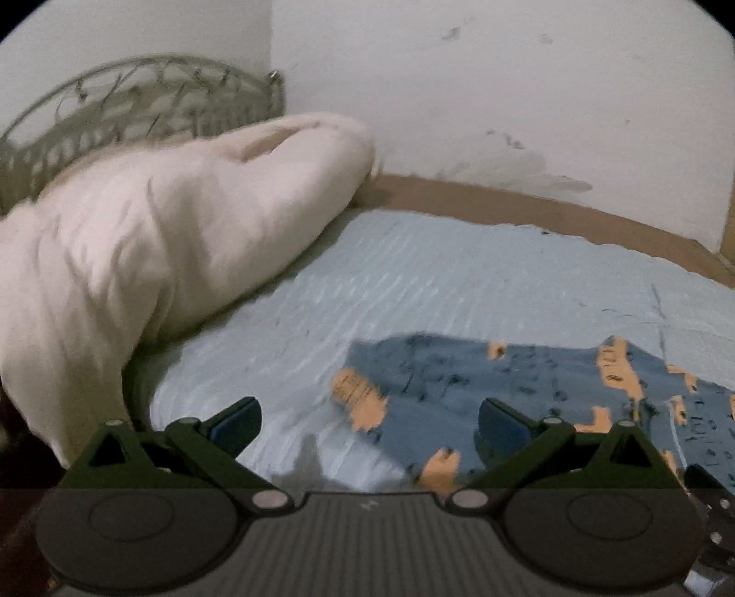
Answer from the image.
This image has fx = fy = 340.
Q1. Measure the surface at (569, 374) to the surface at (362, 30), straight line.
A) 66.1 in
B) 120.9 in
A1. A)

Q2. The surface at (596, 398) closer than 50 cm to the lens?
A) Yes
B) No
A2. A)

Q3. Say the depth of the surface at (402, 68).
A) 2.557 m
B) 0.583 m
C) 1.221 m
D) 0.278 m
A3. C)

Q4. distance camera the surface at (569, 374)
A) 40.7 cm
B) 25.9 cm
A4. B)

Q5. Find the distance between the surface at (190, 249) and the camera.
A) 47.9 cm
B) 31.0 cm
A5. B)

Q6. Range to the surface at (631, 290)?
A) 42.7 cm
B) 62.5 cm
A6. A)

